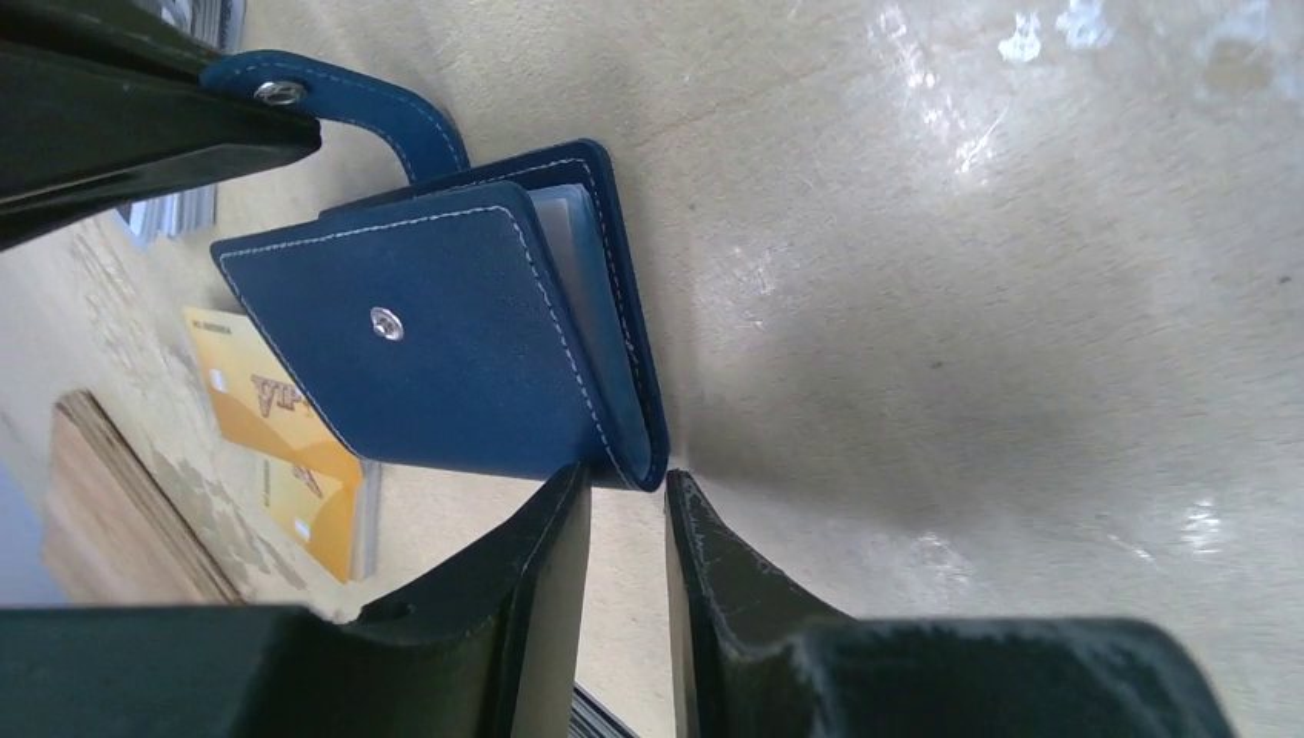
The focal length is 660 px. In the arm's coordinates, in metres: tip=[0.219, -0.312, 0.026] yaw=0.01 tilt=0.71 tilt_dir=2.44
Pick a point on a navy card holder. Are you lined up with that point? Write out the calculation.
Navy card holder: at (442, 303)
Spot straight below the gripper: (626, 483)
Offset right in the image ≈ -0.037 m
Offset up in the image ≈ 0.039 m
Image right, in the arm's axes = (cos(yaw), sin(yaw)) = (cos(0.01), sin(0.01)) = (1.000, 0.010)
Image up, in the arm's axes = (-sin(yaw), cos(yaw)) = (-0.010, 1.000)
Move = offset right × image right + offset up × image up = -0.037 × (1.000, 0.010) + 0.039 × (-0.010, 1.000) = (-0.037, 0.039) m
Goal = tip + move = (0.219, -0.312) + (-0.037, 0.039) = (0.182, -0.273) m
Length of the move = √((-0.037)² + 0.039²) = 0.054 m
Lined up (within 0.02 m)? 0.054 ≥ 0.02, so no
